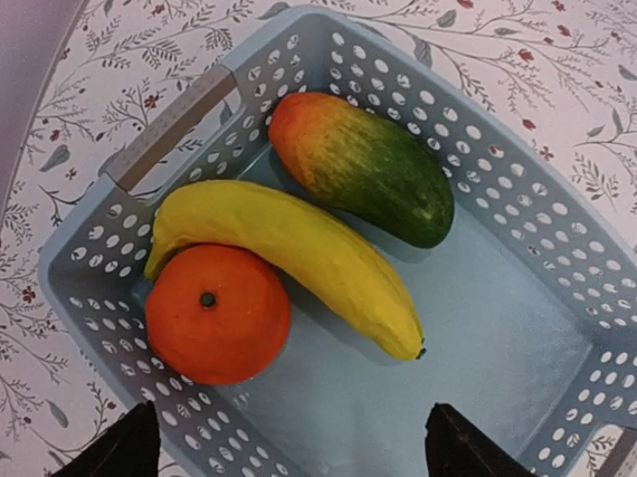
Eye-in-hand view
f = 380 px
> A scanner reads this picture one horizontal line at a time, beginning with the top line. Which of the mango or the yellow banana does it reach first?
The mango.
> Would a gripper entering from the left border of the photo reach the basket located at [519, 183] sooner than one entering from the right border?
No.
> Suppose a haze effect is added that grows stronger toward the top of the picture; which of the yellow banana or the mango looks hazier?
The mango.
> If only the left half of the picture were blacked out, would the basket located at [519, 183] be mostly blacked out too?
No.
